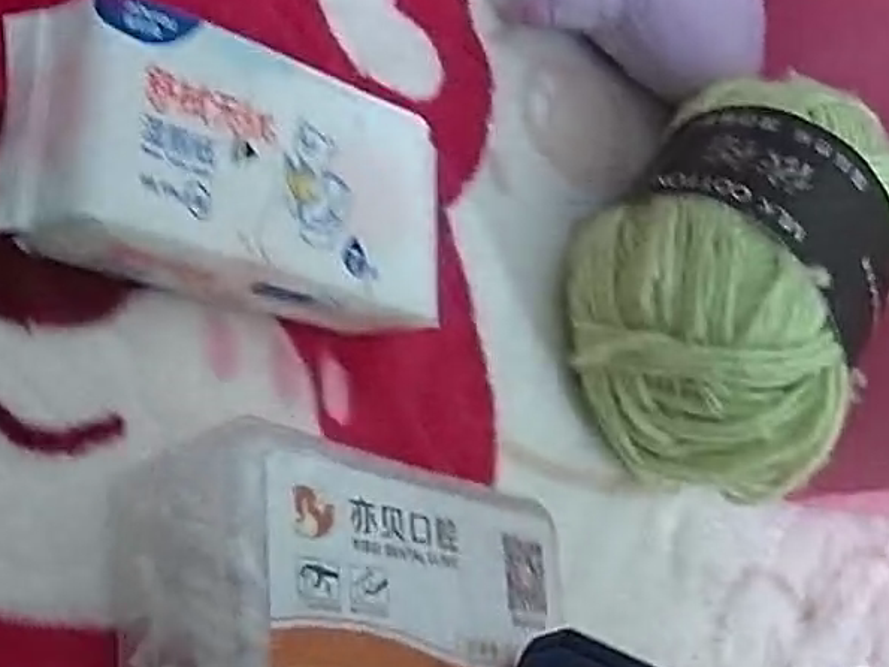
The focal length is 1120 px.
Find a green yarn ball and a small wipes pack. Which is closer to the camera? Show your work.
Green yarn ball: pixel (705, 352), depth ≈ 23.0 cm
Small wipes pack: pixel (165, 150), depth ≈ 17.3 cm
Depths: 17.3 < 23.0
Closer to the camera: small wipes pack
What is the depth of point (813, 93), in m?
0.25
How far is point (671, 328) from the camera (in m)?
0.23
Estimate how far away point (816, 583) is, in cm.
33.0
